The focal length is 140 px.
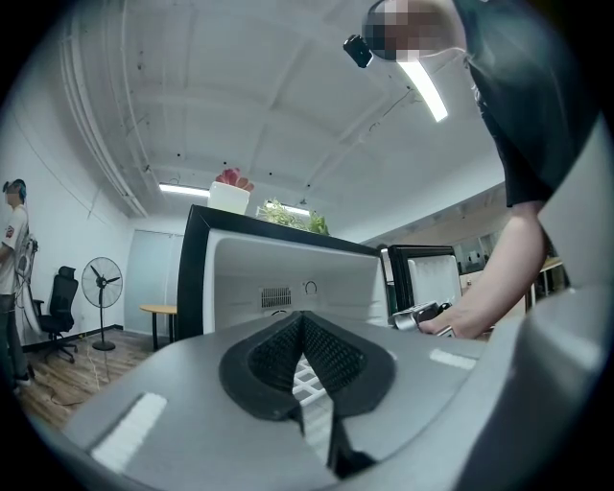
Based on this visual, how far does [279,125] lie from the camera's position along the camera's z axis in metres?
2.278

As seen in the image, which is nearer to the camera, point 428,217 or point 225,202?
point 225,202

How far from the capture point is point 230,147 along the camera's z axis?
254.1 cm

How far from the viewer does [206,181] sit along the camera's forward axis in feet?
10.419

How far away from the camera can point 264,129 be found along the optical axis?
232.3cm

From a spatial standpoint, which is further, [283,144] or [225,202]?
[283,144]

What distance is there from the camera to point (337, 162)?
314.5 cm

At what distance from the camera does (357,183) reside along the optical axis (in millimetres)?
3863

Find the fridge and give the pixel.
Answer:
(287, 272)

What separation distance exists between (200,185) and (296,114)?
2.995m

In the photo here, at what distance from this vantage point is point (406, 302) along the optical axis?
296 mm

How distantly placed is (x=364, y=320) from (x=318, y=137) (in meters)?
3.303

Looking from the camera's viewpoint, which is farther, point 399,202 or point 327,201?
point 327,201

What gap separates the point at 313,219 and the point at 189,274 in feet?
0.779

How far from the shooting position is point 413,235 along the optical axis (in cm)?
366.5

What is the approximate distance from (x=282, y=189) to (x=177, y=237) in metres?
3.215

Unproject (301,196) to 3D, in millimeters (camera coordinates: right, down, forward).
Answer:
(-163, -1475, 4321)

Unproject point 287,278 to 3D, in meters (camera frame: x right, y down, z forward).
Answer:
(-0.057, 0.101, 0.412)
